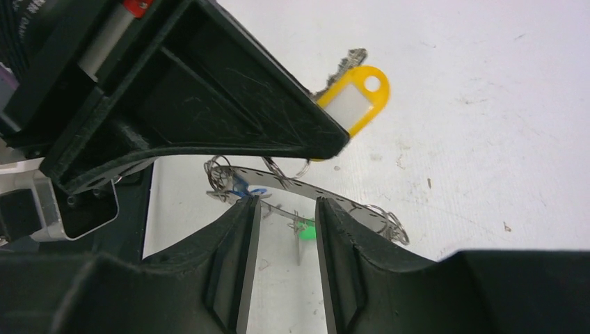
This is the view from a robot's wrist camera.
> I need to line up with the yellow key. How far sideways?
Right: 1.1 inches.
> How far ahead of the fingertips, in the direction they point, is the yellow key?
0.7 inches.
